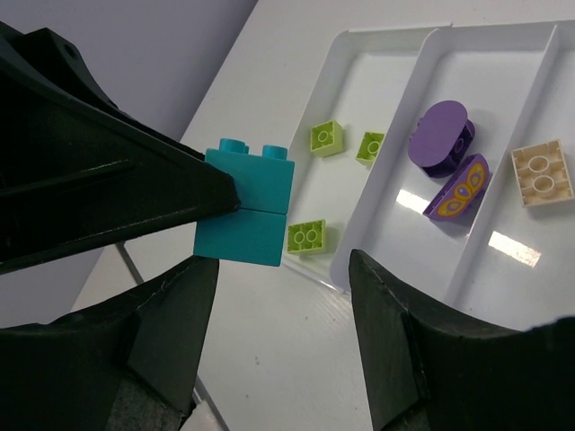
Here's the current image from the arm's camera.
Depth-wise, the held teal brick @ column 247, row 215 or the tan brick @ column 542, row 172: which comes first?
held teal brick
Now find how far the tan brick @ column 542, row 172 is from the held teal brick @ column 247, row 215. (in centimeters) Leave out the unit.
24.0
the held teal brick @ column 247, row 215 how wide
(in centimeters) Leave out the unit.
1.8
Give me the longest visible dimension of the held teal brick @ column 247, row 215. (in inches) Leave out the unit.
1.2
